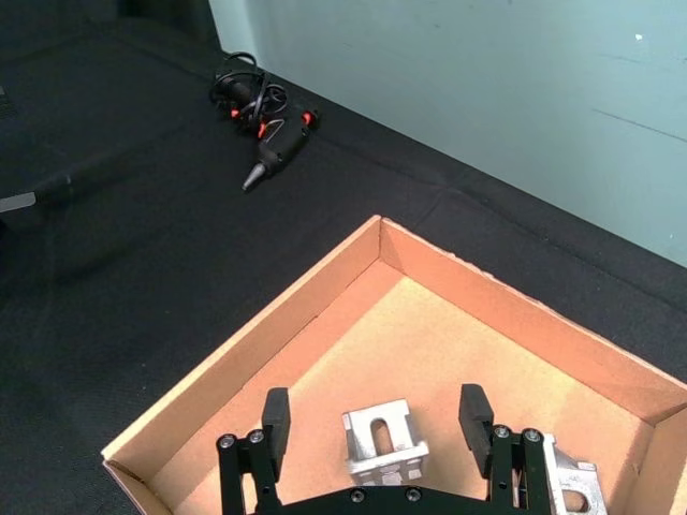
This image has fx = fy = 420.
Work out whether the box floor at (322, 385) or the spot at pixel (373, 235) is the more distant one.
the spot at pixel (373, 235)
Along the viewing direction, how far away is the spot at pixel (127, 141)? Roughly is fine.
41 centimetres
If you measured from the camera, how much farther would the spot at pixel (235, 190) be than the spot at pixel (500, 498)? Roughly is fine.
24 centimetres
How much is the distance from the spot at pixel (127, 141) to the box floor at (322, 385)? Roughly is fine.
32 centimetres
